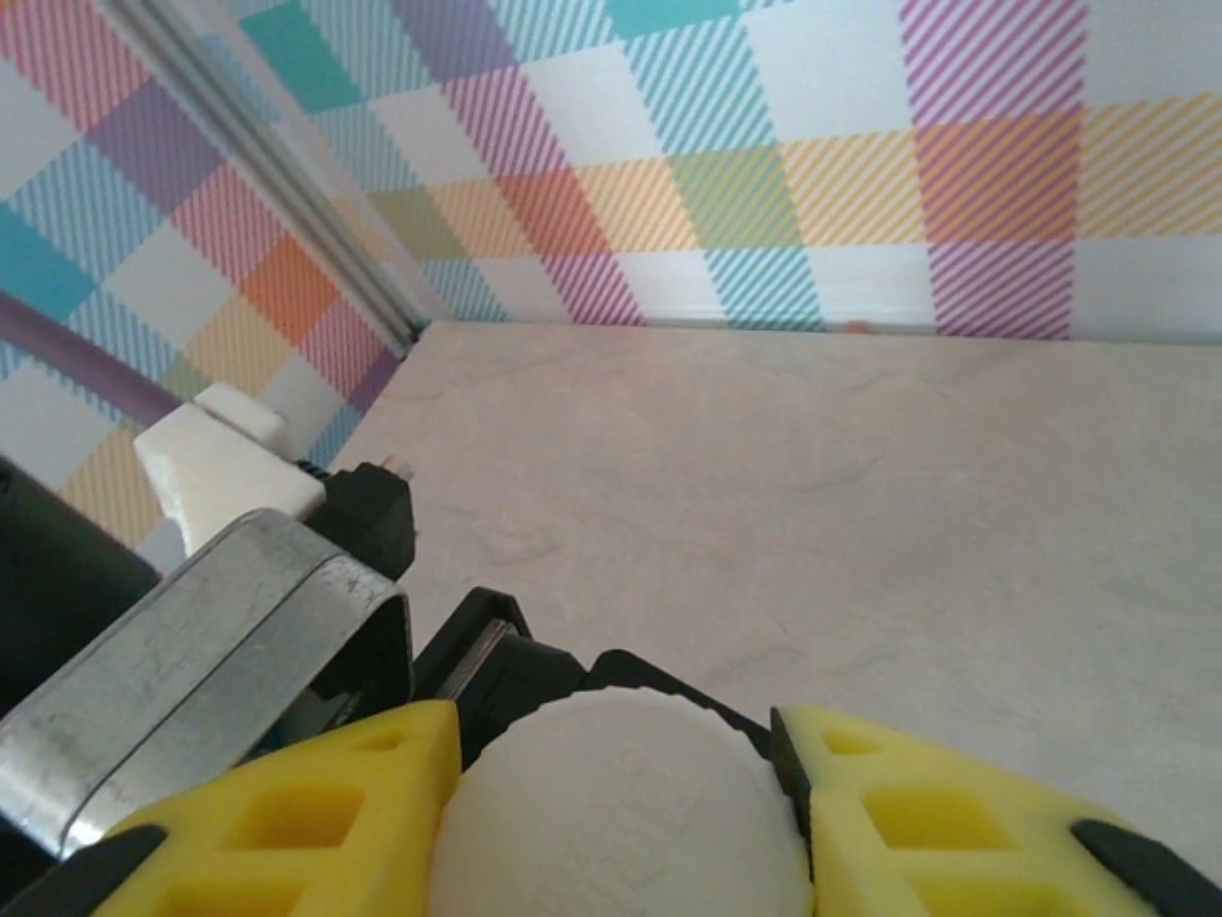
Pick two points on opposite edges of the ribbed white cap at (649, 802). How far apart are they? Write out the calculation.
Actual size ~ 3.6 cm
Edge pixels: (449, 802), (789, 802)
Apparent size = 789 - 449 = 340 px
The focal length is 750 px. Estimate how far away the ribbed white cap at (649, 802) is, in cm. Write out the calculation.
Distance = focal length * actual size / apparent size = 750 * 3.6 / 340 = 7.9 cm
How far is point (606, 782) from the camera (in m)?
0.079
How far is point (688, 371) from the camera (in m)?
0.648
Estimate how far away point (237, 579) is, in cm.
8.8
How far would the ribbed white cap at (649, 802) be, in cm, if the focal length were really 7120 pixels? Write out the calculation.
Distance = focal length * actual size / apparent size = 7120 * 3.6 / 340 = 75.4 cm
